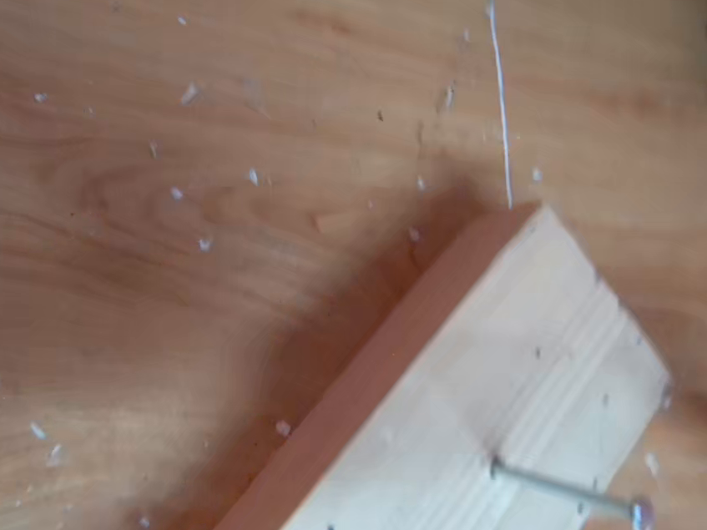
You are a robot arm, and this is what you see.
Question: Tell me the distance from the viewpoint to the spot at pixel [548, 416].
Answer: 7.2 inches

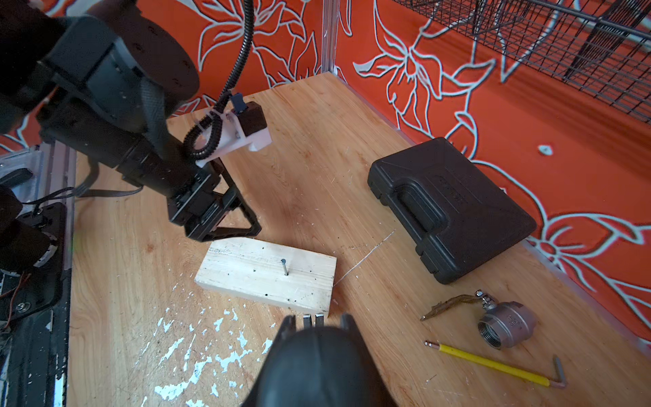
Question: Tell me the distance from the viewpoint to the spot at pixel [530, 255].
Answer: 16.3 inches

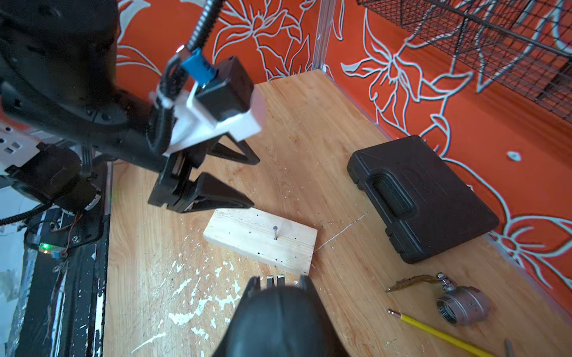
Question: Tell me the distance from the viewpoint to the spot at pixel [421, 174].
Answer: 16.7 inches

